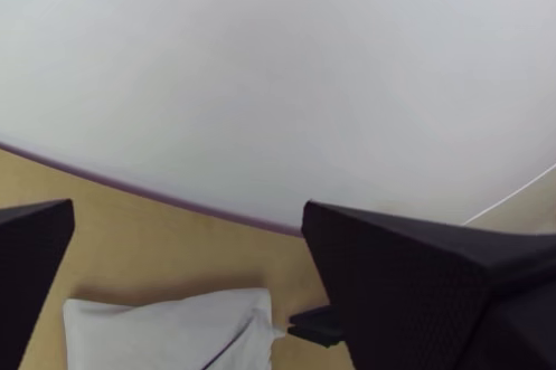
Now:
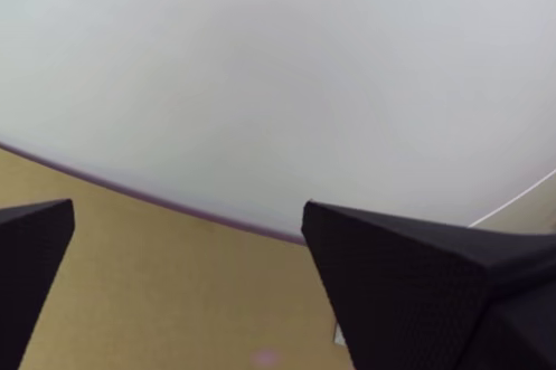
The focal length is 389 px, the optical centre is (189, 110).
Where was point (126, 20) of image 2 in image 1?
[115, 8]
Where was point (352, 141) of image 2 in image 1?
[355, 132]
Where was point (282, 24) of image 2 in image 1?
[281, 10]
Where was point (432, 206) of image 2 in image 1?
[435, 197]
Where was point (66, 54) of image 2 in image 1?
[52, 45]
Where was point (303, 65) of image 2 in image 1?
[304, 53]
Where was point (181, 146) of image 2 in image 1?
[176, 140]
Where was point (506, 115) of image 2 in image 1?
[512, 106]
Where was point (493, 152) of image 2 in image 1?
[498, 143]
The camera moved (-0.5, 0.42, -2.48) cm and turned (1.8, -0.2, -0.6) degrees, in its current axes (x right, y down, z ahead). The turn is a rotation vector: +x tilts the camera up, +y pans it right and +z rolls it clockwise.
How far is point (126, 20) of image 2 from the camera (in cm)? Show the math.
Match in image 1: (115, 8)
Lens distortion: small
Corrected for the turn = (115, 8) rotated by (-1.8, 0.2, 0.6) degrees = (118, 20)
Parallax in x = 118 - 126 = -8 px, too small to triangulate
Depth by eye ≈ 37.6 cm
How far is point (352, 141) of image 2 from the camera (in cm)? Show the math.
Match in image 1: (355, 132)
Lens distortion: too large to triangulate
Depth by eye ≈ 54.4 cm
